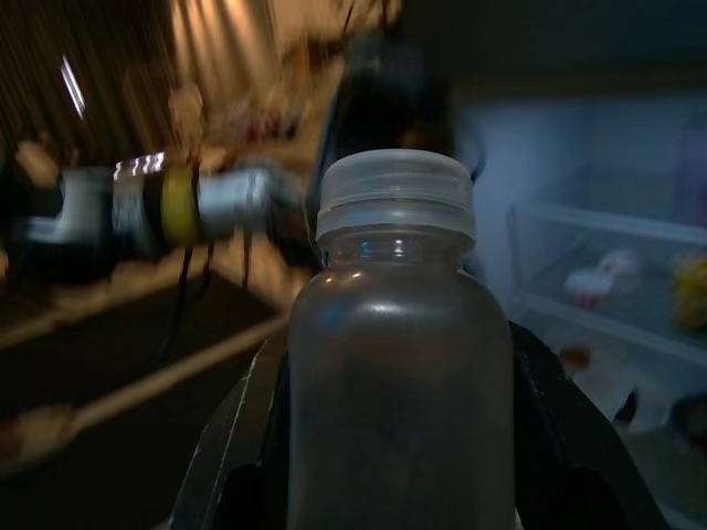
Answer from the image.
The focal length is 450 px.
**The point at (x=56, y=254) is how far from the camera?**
30.9 centimetres

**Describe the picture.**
A gripper holds a translucent capped bottle in a dim room, with a blurry robot arm on the left and lit shelves on the right.

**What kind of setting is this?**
A dim indoor room with shelves

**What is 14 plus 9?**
23

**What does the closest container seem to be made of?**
Translucent plastic

